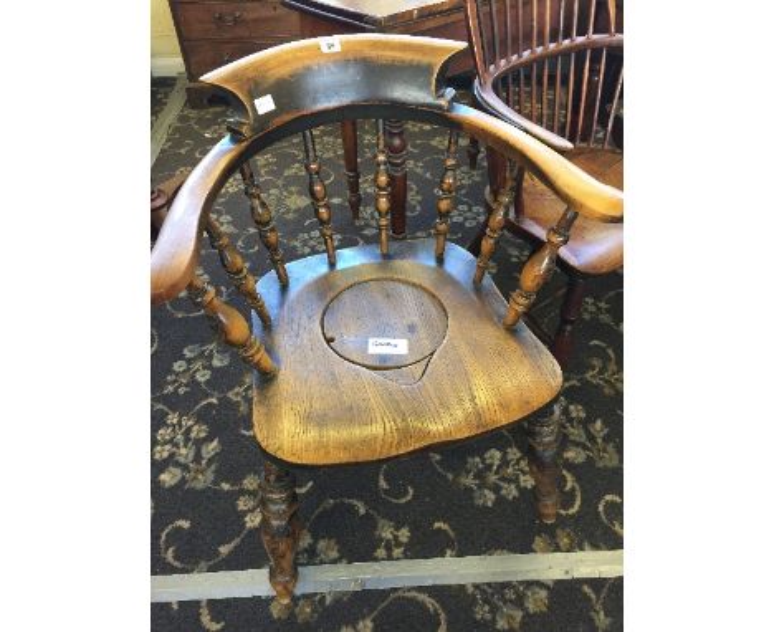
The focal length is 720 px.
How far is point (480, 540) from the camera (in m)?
1.38
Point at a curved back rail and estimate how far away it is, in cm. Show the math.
Pixel: (343, 98)
Edges: (184, 184), (617, 191)
Apparent span = √((617 − 184)² + (191 − 184)²) = 433 px
True span ≈ 65.4 cm
Distance = focal length × true span / apparent span = 720 × 65.4 / 433 = 108.7 cm
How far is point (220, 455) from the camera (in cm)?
153.8
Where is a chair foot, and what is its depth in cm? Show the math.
Pixel: (280, 528)
Edges: (273, 464), (285, 603)
Apparent span = √((285 − 273)² + (603 − 464)²) = 140 px
True span ≈ 22.4 cm
Distance = focal length × true span / apparent span = 720 × 22.4 / 140 = 115.2 cm
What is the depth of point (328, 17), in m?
1.73
